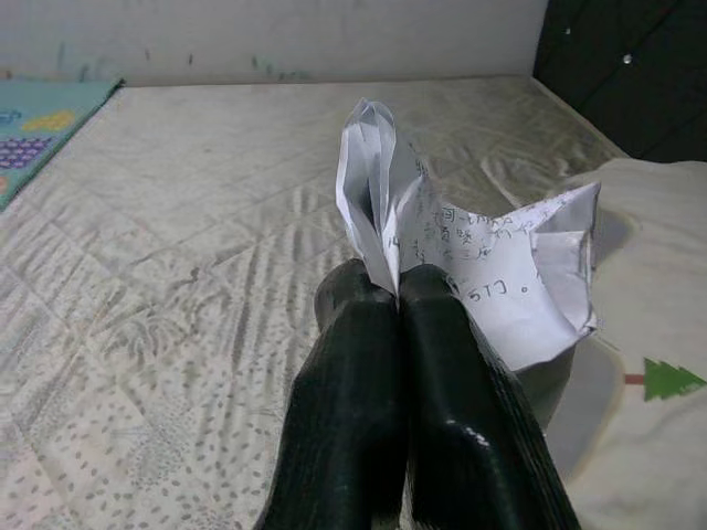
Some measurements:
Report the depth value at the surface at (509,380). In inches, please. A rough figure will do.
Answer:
Approximately 3 in.
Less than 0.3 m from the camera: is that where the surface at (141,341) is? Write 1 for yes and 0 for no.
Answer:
0
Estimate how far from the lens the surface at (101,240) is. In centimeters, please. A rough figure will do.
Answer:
Roughly 73 cm from the viewpoint.
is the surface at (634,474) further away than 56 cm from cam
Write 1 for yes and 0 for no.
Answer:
0
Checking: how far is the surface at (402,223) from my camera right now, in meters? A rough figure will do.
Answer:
0.10 m.
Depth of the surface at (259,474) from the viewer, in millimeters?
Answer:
That's 437 mm.
